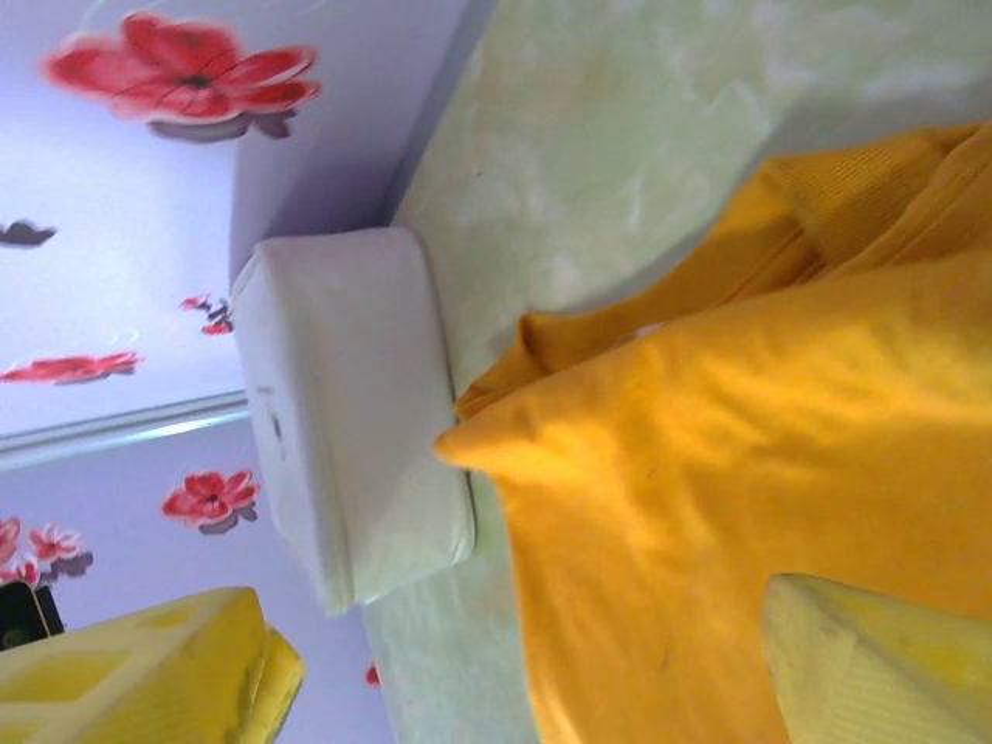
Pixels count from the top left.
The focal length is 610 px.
(1) How far from the tips of my gripper is the cloth at (797, 427)?
Solution: 84 millimeters.
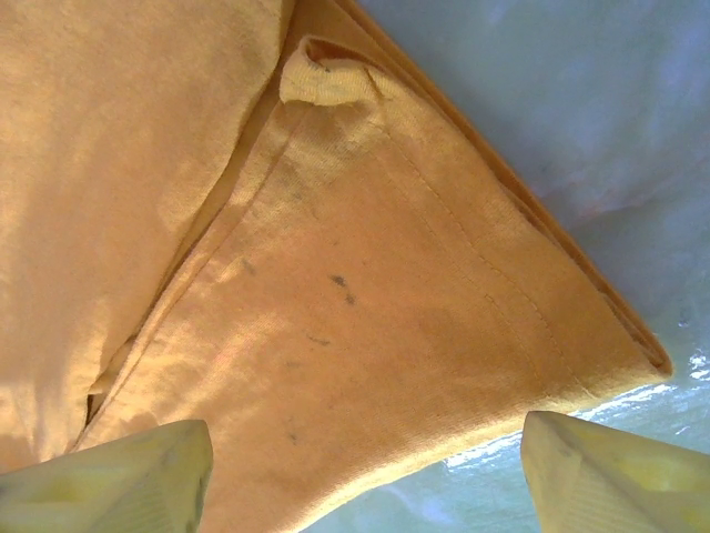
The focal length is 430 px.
(2) How far from the tips of my gripper is the cloth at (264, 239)?
Solution: 72 millimeters.
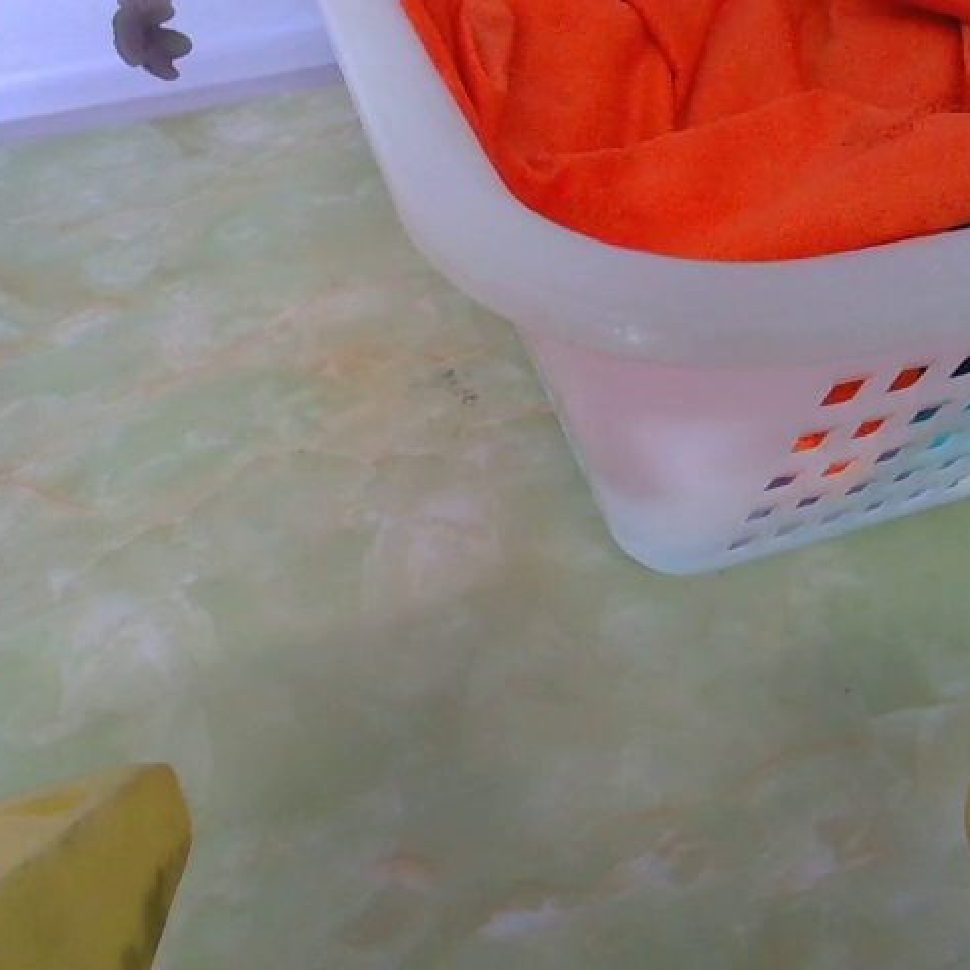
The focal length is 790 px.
(3) How far from the tips of my gripper is the cloth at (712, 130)?
Solution: 150 millimeters.
